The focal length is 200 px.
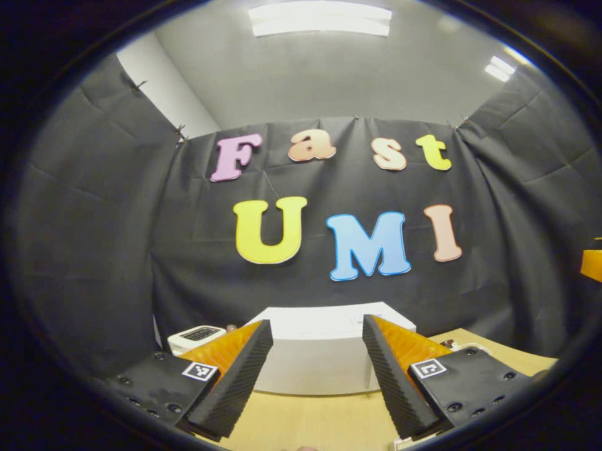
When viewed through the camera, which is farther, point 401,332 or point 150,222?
point 150,222

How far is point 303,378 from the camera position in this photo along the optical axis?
354 millimetres

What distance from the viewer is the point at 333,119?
3.713 ft

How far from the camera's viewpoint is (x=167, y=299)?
0.799 metres

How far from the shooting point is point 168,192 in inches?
39.57

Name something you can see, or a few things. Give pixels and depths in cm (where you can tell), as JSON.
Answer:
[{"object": "wooden counter", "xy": [315, 423]}, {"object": "white microwave oven", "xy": [321, 351], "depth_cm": 36.8}, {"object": "small white appliance", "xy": [195, 338], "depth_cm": 50.1}]

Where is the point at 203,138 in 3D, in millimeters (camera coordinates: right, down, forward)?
(-703, -705, 1184)

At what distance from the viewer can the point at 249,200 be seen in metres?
0.952

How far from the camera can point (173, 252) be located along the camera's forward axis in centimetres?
87.2

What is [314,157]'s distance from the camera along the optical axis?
1.018 metres

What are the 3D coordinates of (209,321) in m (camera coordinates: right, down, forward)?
(-0.443, 0.510, 0.776)

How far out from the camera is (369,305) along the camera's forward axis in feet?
2.034

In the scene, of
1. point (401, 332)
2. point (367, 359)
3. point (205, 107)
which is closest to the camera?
point (401, 332)

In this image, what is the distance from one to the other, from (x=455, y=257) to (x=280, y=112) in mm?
2634

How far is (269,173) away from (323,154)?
316 millimetres

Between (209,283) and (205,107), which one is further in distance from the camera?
(205,107)

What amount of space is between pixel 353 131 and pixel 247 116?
1.959 meters

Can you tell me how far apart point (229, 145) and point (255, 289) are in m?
0.972
